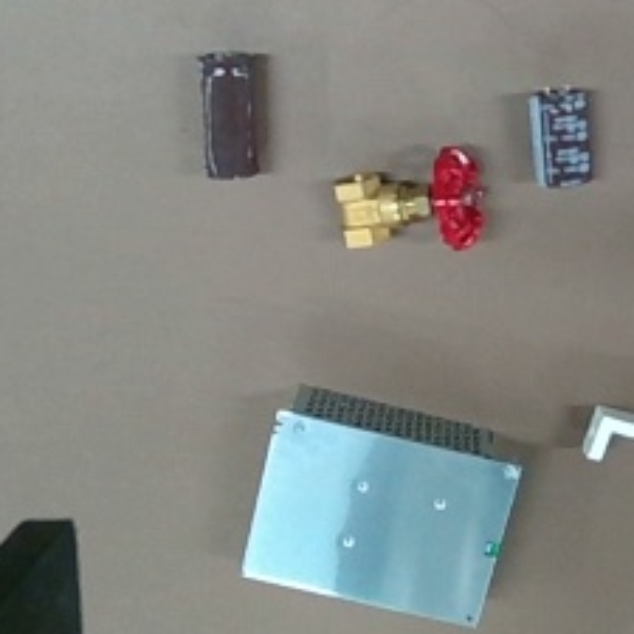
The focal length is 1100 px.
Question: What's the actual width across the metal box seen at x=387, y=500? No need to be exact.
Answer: 0.13m.

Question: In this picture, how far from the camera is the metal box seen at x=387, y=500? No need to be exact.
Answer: 0.57m.

